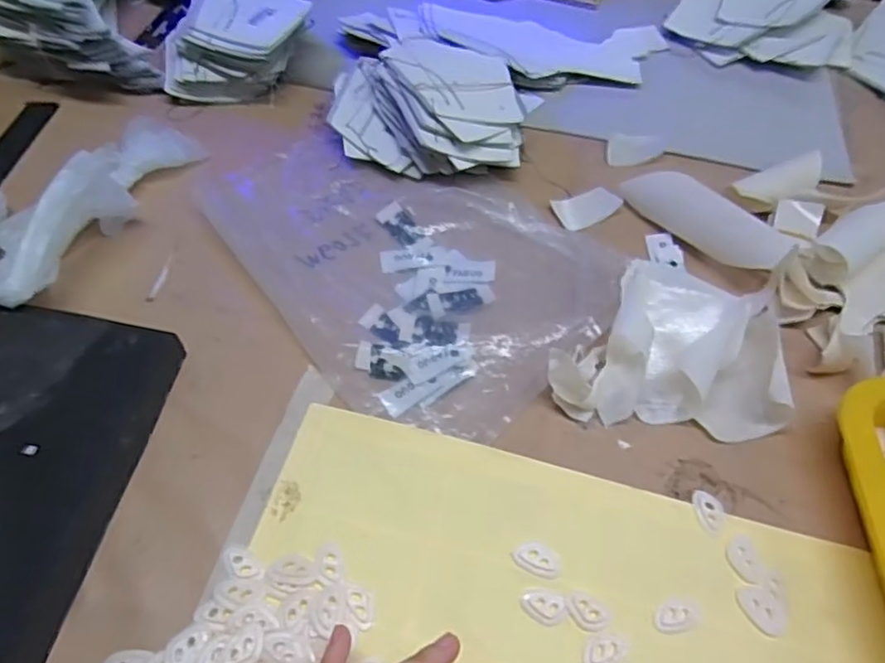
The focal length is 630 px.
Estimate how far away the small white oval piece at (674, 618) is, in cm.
33.0
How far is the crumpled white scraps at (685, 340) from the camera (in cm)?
40.3
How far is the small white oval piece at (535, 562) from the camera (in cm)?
34.0
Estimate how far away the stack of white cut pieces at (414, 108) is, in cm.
51.7
